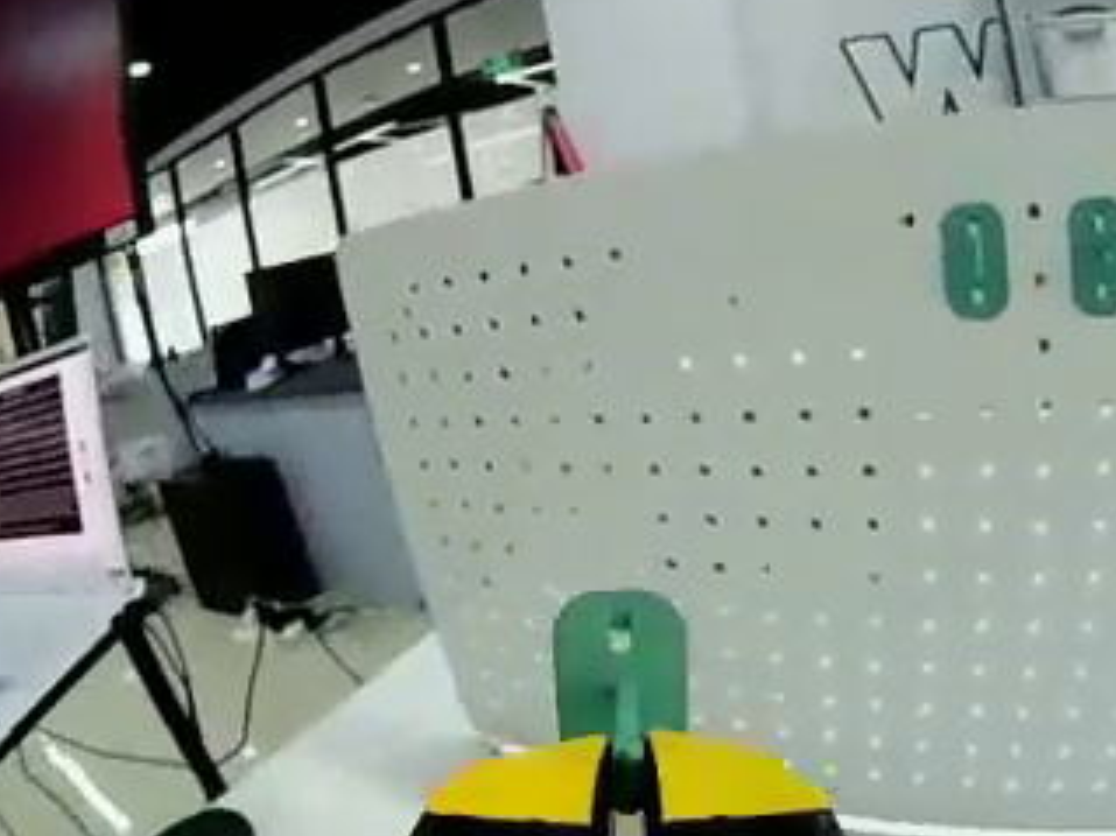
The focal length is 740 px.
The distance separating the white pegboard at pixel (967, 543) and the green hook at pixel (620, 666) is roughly 0.218m.
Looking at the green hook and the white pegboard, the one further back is the white pegboard.
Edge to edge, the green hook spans 0.025m.
